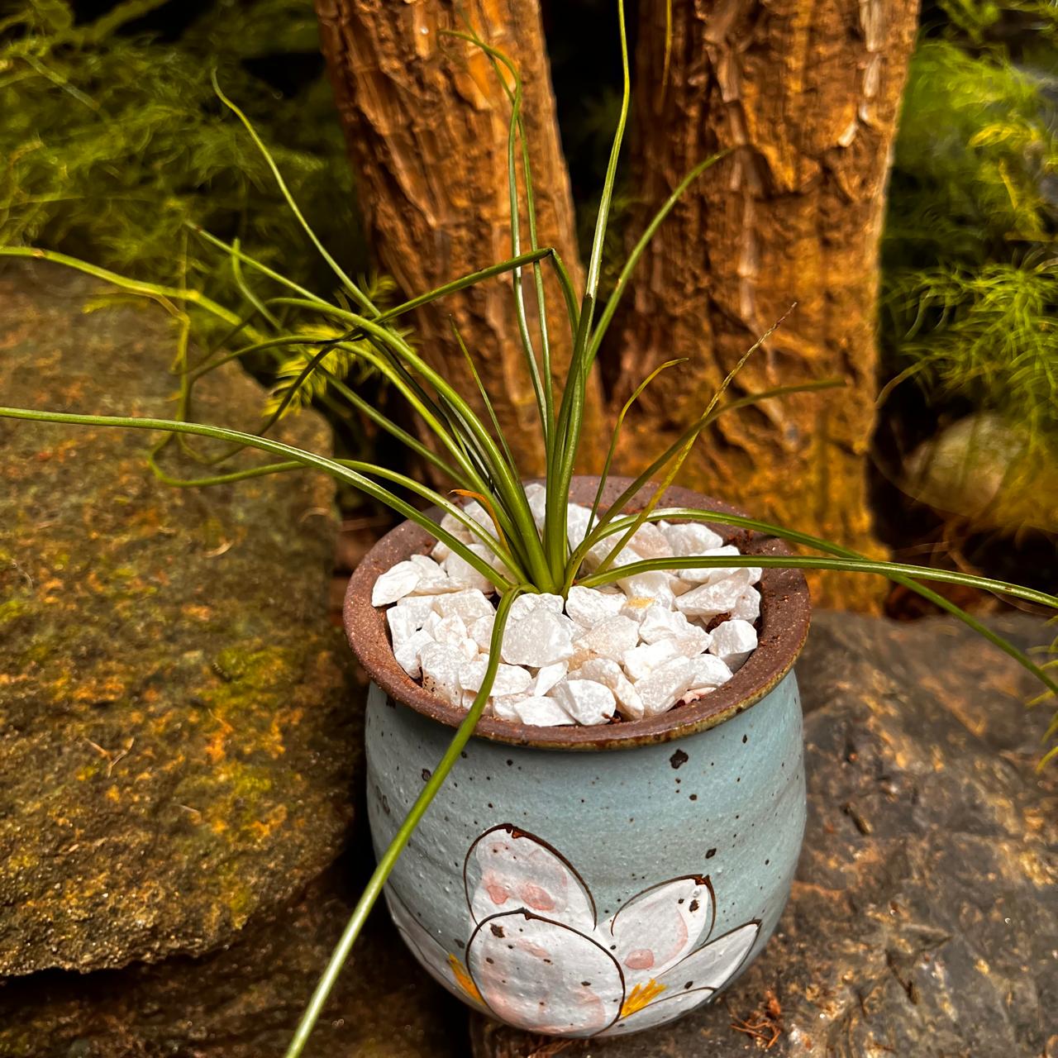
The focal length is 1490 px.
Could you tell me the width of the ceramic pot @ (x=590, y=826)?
about 8.5 cm

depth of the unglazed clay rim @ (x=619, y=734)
about 27.3 cm

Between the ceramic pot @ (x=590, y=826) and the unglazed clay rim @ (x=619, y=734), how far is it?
about 2.3 cm

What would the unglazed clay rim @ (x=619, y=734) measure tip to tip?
about 9.0 cm

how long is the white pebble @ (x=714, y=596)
about 1.5 cm

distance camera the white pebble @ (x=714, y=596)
about 31.3 cm

